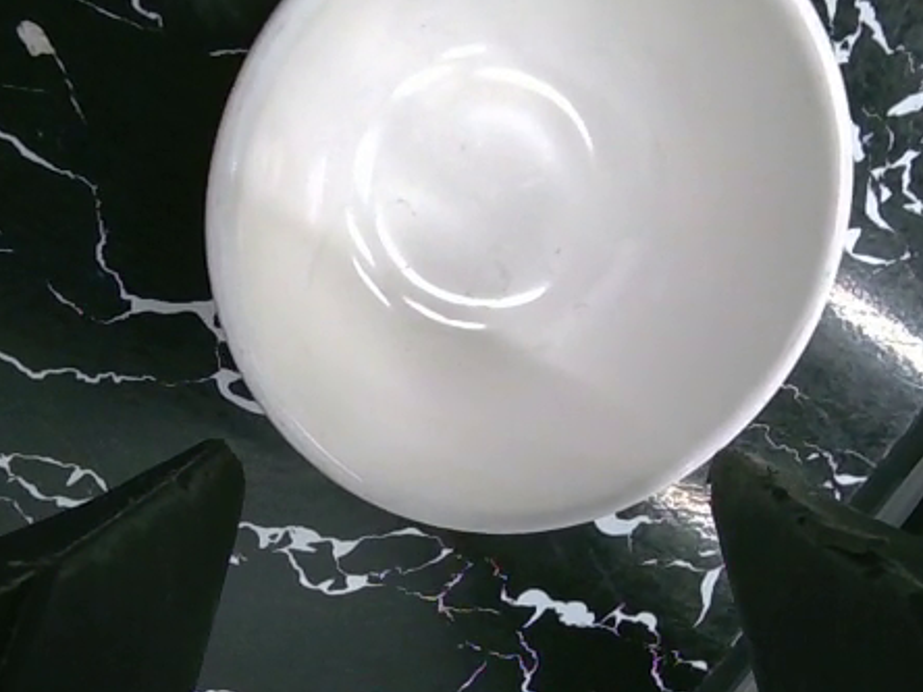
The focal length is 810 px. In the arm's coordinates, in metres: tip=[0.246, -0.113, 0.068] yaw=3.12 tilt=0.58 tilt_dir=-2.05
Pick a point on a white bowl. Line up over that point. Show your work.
White bowl: pixel (531, 177)
Going straight down, the gripper lands at: (464, 441)
Error right in the picture ~ 0.025 m
Error up in the picture ~ 0.046 m
Picture right, in the arm's axes = (cos(yaw), sin(yaw)) = (cos(3.12), sin(3.12)) = (-1.000, 0.022)
Picture up, in the arm's axes = (-sin(yaw), cos(yaw)) = (-0.022, -1.000)
Move = error right * picture right + error up * picture up = 0.025 * (-1.000, 0.022) + 0.046 * (-0.022, -1.000) = (-0.026, -0.045) m
Target = tip + move = (0.246, -0.113) + (-0.026, -0.045) = (0.220, -0.158) m
Distance to move = sqrt((-0.026)**2 + (-0.045)**2) = 0.052 m
Already lined up (within 0.02 m)? 0.052 >= 0.02, so no
